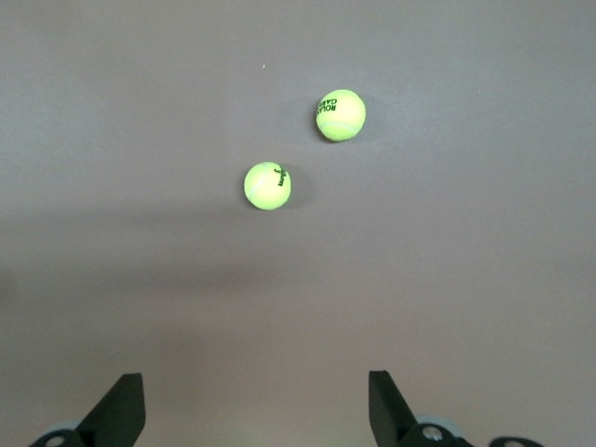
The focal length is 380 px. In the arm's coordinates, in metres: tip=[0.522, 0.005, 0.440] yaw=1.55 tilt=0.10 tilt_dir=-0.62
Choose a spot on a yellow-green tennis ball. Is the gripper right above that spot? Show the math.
Yellow-green tennis ball: pixel (342, 108)
Where the gripper would land: (288, 220)
Offset right in the picture ≈ 0.074 m
Offset up in the picture ≈ 0.159 m
Picture right, in the arm's axes = (cos(yaw), sin(yaw)) = (cos(1.55), sin(1.55)) = (0.021, 1.000)
Picture up, in the arm's axes = (-sin(yaw), cos(yaw)) = (-1.000, 0.021)
Move = offset right × picture right + offset up × picture up = 0.074 × (0.021, 1.000) + 0.159 × (-1.000, 0.021) = (-0.157, 0.077) m
New position = tip + move = (0.522, 0.005) + (-0.157, 0.077) = (0.365, 0.082) m
Distance to move = √((-0.157)² + 0.077²) = 0.175 m
Lined up (within 0.02 m)? 0.175 ≥ 0.02, so no
